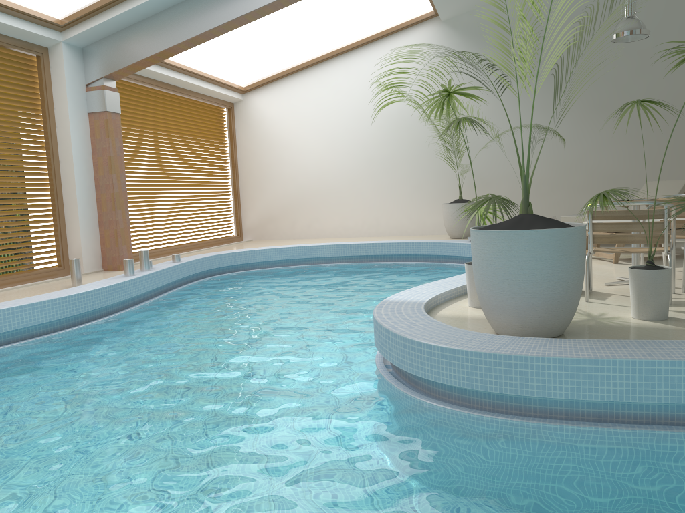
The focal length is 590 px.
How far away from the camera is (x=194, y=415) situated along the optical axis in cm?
319

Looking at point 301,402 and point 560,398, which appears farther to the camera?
point 301,402

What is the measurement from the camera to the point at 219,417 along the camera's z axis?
3155 millimetres

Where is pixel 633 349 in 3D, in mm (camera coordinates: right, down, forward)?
(1393, 443, 2837)

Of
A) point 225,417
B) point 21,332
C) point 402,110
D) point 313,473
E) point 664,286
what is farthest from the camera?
point 402,110

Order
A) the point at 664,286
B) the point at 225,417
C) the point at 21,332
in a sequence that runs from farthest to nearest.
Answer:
the point at 21,332 → the point at 664,286 → the point at 225,417

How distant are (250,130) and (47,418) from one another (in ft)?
33.6

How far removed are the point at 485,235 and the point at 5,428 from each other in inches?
111

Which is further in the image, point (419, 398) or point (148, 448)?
point (419, 398)

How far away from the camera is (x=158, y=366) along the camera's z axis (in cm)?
422

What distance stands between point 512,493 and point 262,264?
7975 millimetres

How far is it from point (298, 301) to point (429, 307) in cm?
246

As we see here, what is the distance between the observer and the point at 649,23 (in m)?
10.5

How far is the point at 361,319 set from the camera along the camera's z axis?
17.9 ft

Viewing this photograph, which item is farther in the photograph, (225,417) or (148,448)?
(225,417)

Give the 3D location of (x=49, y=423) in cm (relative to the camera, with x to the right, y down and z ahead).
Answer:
(-158, 90, 320)

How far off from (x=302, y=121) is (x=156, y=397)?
9667 millimetres

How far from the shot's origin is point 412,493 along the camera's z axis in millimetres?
2248

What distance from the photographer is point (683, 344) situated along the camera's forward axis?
9.43 ft

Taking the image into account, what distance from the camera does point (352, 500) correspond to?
2.22 meters

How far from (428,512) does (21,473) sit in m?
1.78

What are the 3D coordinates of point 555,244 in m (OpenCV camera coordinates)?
(1.16, -0.06, 3.22)

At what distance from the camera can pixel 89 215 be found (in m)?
8.12
